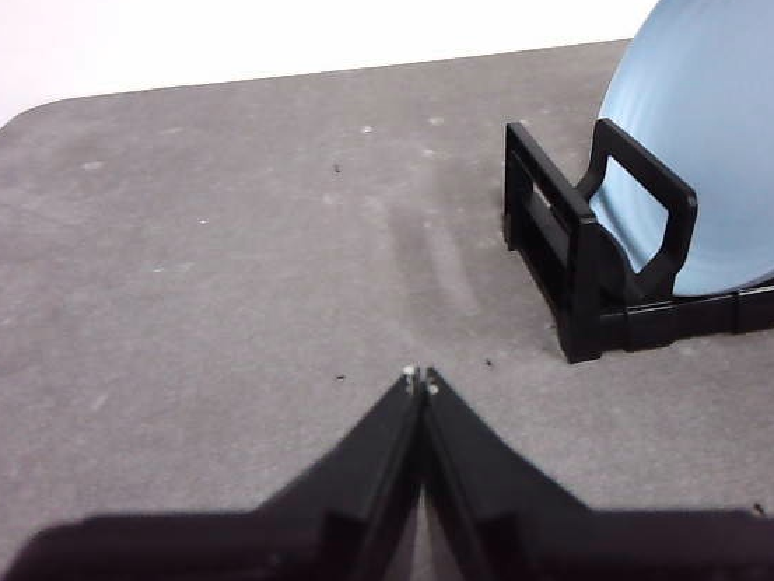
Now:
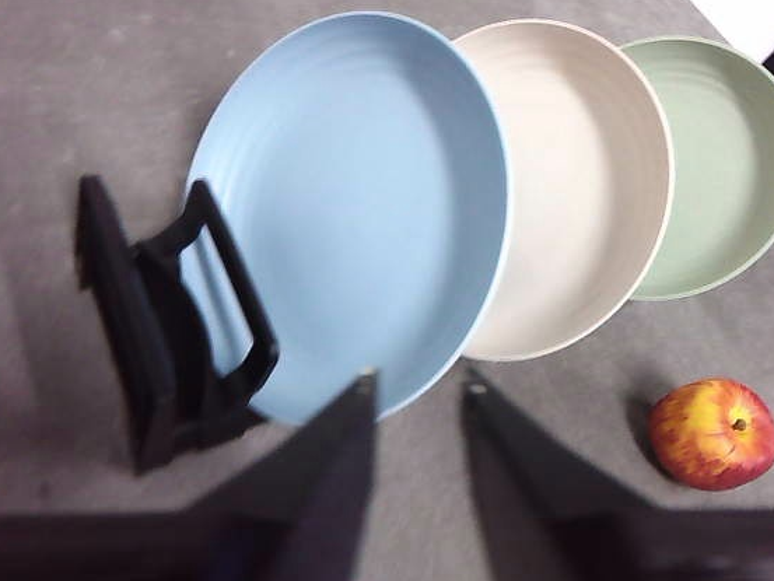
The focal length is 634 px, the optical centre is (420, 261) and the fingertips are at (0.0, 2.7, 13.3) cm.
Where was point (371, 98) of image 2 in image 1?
[758, 2]
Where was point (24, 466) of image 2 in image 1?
[474, 347]
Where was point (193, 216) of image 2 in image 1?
[600, 153]
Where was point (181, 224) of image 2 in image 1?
[588, 174]
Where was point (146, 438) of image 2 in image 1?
[572, 299]
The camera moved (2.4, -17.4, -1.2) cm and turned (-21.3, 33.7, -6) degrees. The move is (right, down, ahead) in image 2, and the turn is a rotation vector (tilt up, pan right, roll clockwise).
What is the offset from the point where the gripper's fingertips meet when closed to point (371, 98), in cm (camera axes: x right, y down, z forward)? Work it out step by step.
Match in image 1: (758, 2)
Lens distortion: small
Corrected for the turn = (758, 2) rotated by (21.3, -33.7, 6) degrees = (421, -249)
Parallax in y = -249 - 98 = -347 px
Pixels from centre = -249 - 261 = -510 px
Depth = (focal length × move down - pixels from centre × move ahead) / parallax = (634 × (-17.4) - (-510) × (-1.2)) / (-347) = (-11031.6 - 612) / (-347) = -11643.6 / (-347) = 33.6 cm
Right of the camera = (x - centre x) × depth / focal length = (371 - 420) × 33.6 / 634 = -2.6 cm
Down from the camera = (y - centre y) × depth / focal length = (98 - 261) × 33.6 / 634 = -8.6 cm
Offset = (right, down, depth) - fingertips = (-2.6, -8.6, 33.6) - (0.0, 2.7, 13.3) = (-2.6, -11.3, 20.3) cm
Would closing now pinch that exact spot? no
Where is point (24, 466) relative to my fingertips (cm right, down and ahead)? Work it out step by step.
Match in image 1: (474, 347)
Lens distortion: small
Corrected for the turn = (474, 347) rotated by (21.3, -33.7, 6) degrees = (66, 79)
Parallax in y = 79 - 466 = -387 px
Pixels from centre = 79 - 261 = -182 px
Depth = (focal length × move down - pixels from centre × move ahead) / parallax = (634 × (-17.4) - (-182) × (-1.2)) / (-387) = (-11031.6 - 218.4) / (-387) = -11250 / (-387) = 29.1 cm
Right of the camera ≈ -18.0 cm
Down from the camera ≈ 9.4 cm
Offset = (right, down, depth) - fingertips = (-18.0, 9.4, 29.1) - (0.0, 2.7, 13.3) = (-18.0, 6.7, 15.8) cm
Would closing now pinch that exact spot? no
